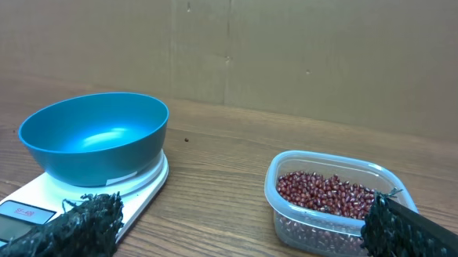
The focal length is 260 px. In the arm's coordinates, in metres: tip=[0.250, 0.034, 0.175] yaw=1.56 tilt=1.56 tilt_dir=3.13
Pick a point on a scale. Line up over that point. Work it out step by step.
Scale: at (30, 207)
Where the gripper would land: below the picture
Error right in the picture ≈ -0.233 m
Error up in the picture ≈ 0.141 m
Picture right, in the arm's axes = (cos(yaw), sin(yaw)) = (cos(1.56), sin(1.56)) = (0.011, 1.000)
Picture up, in the arm's axes = (-sin(yaw), cos(yaw)) = (-1.000, 0.011)
Move = error right × picture right + error up × picture up = -0.233 × (0.011, 1.000) + 0.141 × (-1.000, 0.011) = (-0.144, -0.231) m
Goal = tip + move = (0.250, 0.034) + (-0.144, -0.231) = (0.106, -0.197) m
Distance to move = √((-0.144)² + (-0.231)²) = 0.272 m
Already lined up (within 0.02 m)? 0.272 ≥ 0.02, so no
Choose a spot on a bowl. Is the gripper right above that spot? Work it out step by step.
Bowl: at (91, 136)
Where the gripper would land: below the picture
Error right in the picture ≈ -0.222 m
Error up in the picture ≈ 0.255 m
Picture right, in the arm's axes = (cos(yaw), sin(yaw)) = (cos(1.56), sin(1.56)) = (0.011, 1.000)
Picture up, in the arm's axes = (-sin(yaw), cos(yaw)) = (-1.000, 0.011)
Move = error right × picture right + error up × picture up = -0.222 × (0.011, 1.000) + 0.255 × (-1.000, 0.011) = (-0.257, -0.219) m
Goal = tip + move = (0.250, 0.034) + (-0.257, -0.219) = (-0.007, -0.185) m
Distance to move = √((-0.257)² + (-0.219)²) = 0.338 m
Lined up (within 0.02 m)? 0.338 ≥ 0.02, so no
